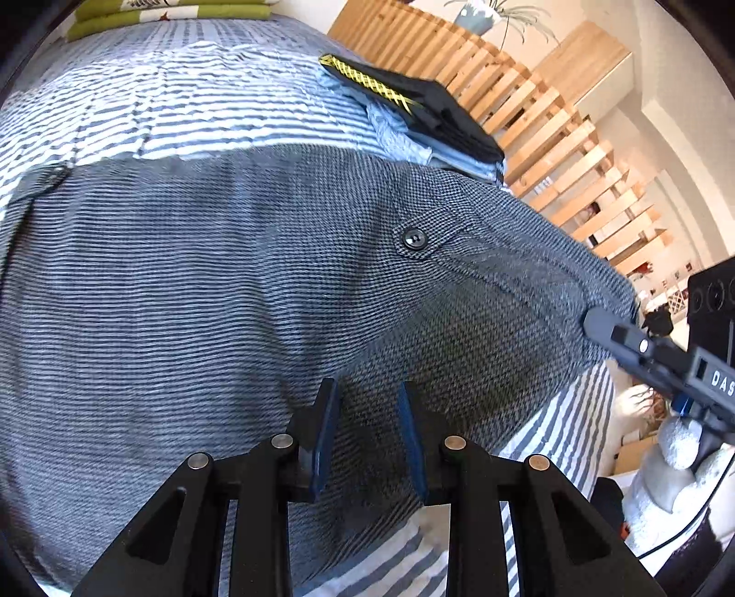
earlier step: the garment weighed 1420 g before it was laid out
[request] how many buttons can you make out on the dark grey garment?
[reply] i can clearly see one button on it.
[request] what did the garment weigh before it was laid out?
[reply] it weighed 1420 g.
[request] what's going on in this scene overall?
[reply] a dark grey garment is spread over blue and white striped bedding, with a gripper in the foreground and another robot arm at the right holding the garment's edge. some other folded fabrics lie further back, near a wooden slatted railing. it looks like the robot is handling laundry in a home-like room.
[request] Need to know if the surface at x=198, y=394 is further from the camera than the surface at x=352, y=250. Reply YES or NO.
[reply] NO.
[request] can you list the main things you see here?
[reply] there's a dark grey finely striped garment, striped bedding, a folded black item with yellow trim, some light blue fabric, green fabric at the top, a wooden slatted railing, a plant and robot grippers.
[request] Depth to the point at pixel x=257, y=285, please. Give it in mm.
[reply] 145 millimeters.
